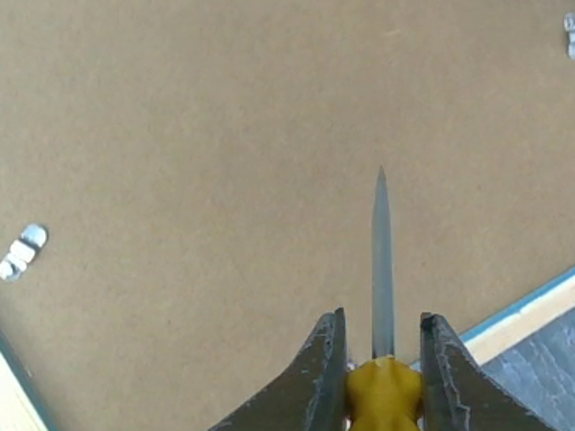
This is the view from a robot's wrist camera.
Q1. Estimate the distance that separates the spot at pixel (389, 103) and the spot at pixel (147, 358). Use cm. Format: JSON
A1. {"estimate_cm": 15.1}

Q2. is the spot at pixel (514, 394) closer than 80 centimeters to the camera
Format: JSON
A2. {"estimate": true}

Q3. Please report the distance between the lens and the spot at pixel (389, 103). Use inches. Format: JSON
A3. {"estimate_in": 12.0}

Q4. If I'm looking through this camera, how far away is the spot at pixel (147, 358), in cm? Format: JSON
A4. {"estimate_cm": 28.1}

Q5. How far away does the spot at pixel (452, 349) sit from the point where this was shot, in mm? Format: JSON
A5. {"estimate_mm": 114}

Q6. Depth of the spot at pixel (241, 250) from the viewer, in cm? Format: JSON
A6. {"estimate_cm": 29.0}

